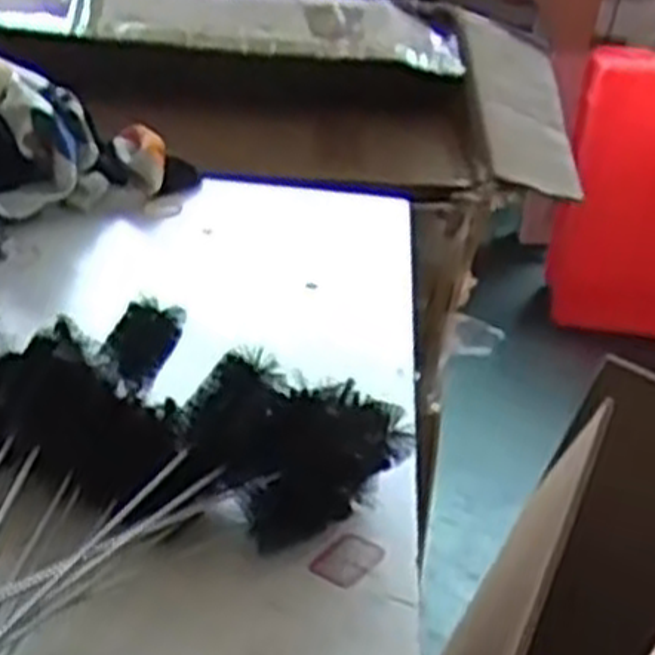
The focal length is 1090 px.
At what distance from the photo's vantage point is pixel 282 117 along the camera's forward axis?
115.1cm

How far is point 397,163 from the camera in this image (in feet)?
3.805

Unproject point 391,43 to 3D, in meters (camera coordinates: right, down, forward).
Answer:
(0.070, -0.312, 1.232)

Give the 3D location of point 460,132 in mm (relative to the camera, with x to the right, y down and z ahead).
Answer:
(134, -198, 1140)

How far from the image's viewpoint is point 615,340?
274.0 centimetres

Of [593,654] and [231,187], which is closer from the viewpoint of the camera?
[231,187]

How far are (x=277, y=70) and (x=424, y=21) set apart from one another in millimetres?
228

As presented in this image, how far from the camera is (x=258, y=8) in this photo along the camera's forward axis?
1.185 m

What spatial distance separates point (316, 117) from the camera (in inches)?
45.12

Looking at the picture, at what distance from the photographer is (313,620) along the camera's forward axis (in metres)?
0.470

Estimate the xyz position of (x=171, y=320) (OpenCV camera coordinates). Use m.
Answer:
(-0.089, -0.004, 0.621)

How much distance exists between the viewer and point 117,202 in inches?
34.66

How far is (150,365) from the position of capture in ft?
1.995

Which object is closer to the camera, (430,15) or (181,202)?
(181,202)

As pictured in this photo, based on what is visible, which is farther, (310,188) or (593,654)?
(593,654)

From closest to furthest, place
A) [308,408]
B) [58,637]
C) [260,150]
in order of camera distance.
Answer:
[58,637] → [308,408] → [260,150]

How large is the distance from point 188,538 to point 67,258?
36.6 centimetres

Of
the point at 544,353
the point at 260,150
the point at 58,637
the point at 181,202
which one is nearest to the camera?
the point at 58,637

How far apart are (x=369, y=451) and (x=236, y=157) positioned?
2.464 feet

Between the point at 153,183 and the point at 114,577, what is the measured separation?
0.483 m

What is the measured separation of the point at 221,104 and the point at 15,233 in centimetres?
40.6

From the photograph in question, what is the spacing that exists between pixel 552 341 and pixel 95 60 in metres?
1.528

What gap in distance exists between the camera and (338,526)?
20.87 inches
